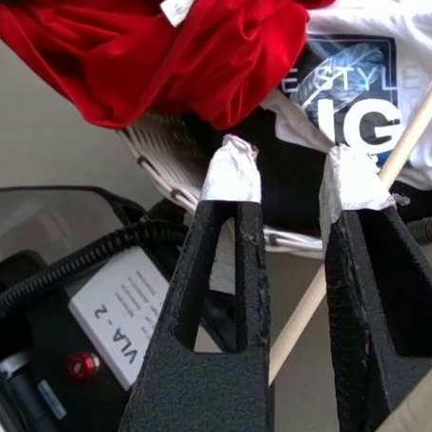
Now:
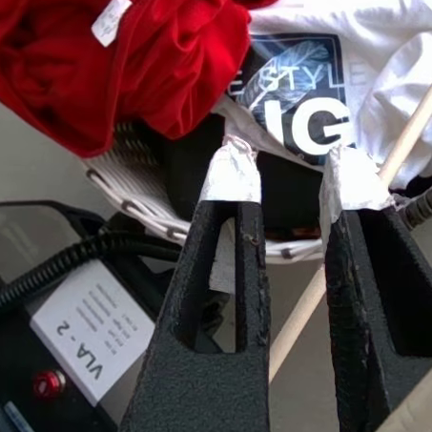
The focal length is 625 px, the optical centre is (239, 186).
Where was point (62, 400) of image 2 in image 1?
[94, 382]
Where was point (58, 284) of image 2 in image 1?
[98, 269]
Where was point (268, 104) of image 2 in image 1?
[321, 102]
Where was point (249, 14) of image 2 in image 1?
[307, 13]
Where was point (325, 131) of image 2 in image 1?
[376, 131]
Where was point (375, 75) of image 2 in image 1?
[428, 80]
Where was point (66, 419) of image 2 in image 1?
[98, 400]
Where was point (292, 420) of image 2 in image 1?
[314, 420]
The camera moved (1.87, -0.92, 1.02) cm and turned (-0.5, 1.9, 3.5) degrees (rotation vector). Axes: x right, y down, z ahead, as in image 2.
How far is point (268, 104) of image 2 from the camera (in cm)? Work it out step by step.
Match in image 1: (321, 102)
Lens distortion: small
With the camera's turn undone = (321, 102) rotated by (0.5, -1.9, -3.5) degrees = (295, 93)
Parallax in x = 295 - 268 = 27 px
Pixels from centre = 295 - 239 = 56 px
Depth = (focal length · move right - pixels from centre · move ahead) / parallax = (625 · 1.87 - 56 · 1.02) / 27 = (1168.75 - 57.12) / 27 = 1111.63 / 27 = 41.2 cm
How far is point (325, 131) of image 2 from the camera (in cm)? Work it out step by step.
Match in image 1: (376, 131)
Lens distortion: small
With the camera's turn undone = (376, 131) rotated by (0.5, -1.9, -3.5) degrees = (351, 118)
Parallax in x = 351 - 325 = 26 px
Pixels from centre = 351 - 239 = 112 px
Depth = (focal length · move right - pixels from centre · move ahead) / parallax = (625 · 1.87 - 112 · 1.02) / 26 = (1168.75 - 114.24) / 26 = 1054.51 / 26 = 40.6 cm
